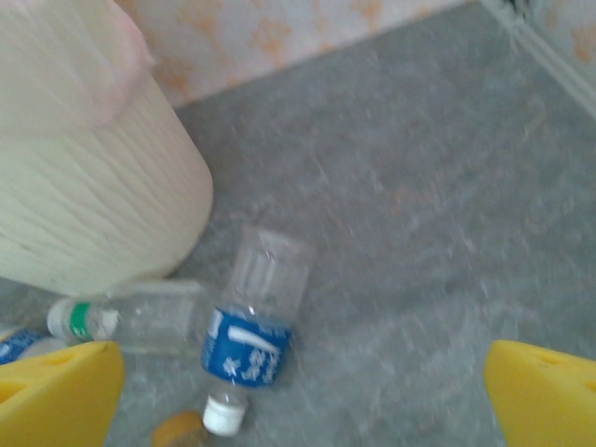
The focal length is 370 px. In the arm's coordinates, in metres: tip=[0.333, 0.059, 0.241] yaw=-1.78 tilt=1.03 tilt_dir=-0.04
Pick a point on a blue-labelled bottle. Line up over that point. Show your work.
Blue-labelled bottle: pixel (249, 334)
Going straight down, the gripper lands at: (379, 413)
Gap right in the image ≈ -0.085 m
Gap up in the image ≈ 0.050 m
Image right, in the arm's axes = (cos(yaw), sin(yaw)) = (cos(-1.78), sin(-1.78)) = (-0.208, -0.978)
Image up, in the arm's axes = (-sin(yaw), cos(yaw)) = (0.978, -0.208)
Move = gap right · image right + gap up · image up = -0.085 · (-0.208, -0.978) + 0.050 · (0.978, -0.208) = (0.067, 0.073) m
New position = tip + move = (0.333, 0.059) + (0.067, 0.073) = (0.400, 0.132) m
Length of the move = √(0.067² + 0.073²) = 0.099 m
Lined up already (within 0.02 m)? 0.099 ≥ 0.02, so no
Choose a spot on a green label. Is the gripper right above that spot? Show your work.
Green label: pixel (79, 331)
Going straight down, the gripper lands at: (379, 413)
Gap right in the image ≈ -0.257 m
Gap up in the image ≈ 0.066 m
Image right, in the arm's axes = (cos(yaw), sin(yaw)) = (cos(-1.78), sin(-1.78)) = (-0.208, -0.978)
Image up, in the arm's axes = (-sin(yaw), cos(yaw)) = (0.978, -0.208)
Move = gap right · image right + gap up · image up = -0.257 · (-0.208, -0.978) + 0.066 · (0.978, -0.208) = (0.118, 0.238) m
New position = tip + move = (0.333, 0.059) + (0.118, 0.238) = (0.451, 0.297) m
Length of the move = √(0.118² + 0.238²) = 0.266 m
Lined up (within 0.02 m)? 0.266 ≥ 0.02, so no
